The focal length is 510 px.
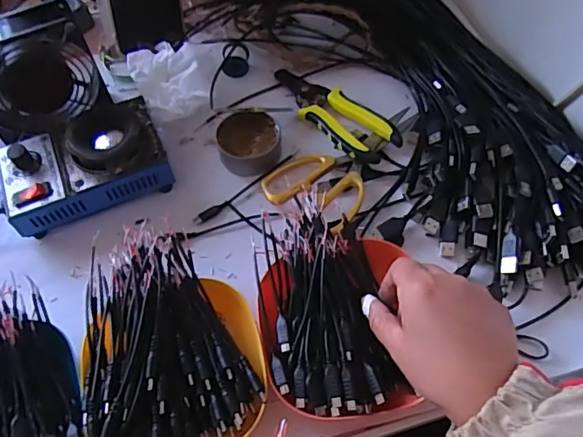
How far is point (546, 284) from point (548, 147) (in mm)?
136

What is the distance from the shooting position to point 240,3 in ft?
1.89

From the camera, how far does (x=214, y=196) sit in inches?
19.95

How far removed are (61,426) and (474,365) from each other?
286 mm

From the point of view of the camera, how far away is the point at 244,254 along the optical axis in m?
0.47

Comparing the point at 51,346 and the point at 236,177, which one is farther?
the point at 236,177

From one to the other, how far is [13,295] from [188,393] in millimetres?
170

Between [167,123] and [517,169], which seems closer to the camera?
[517,169]

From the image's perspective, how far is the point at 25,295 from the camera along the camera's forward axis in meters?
0.41

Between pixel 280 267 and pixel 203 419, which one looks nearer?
pixel 203 419

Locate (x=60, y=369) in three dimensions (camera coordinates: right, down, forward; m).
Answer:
(-0.175, 0.114, 0.384)

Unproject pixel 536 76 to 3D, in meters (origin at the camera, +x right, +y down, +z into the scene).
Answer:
(0.251, -0.145, 0.538)

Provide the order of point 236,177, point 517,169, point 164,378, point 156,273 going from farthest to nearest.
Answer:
point 236,177, point 517,169, point 156,273, point 164,378

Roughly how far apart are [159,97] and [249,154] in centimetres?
11.4

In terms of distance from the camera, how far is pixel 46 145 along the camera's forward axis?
49.5 centimetres

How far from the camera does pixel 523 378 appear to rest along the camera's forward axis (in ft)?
0.96

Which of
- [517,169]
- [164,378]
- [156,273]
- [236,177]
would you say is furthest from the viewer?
[236,177]

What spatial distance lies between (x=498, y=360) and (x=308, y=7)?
16.37 inches

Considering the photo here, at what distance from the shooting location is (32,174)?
1.575 ft

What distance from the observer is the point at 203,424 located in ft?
1.20

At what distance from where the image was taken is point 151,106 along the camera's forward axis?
0.52 m

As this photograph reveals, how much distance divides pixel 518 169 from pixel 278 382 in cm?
28.4

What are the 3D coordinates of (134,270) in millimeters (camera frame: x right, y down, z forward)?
(-124, 42, 405)
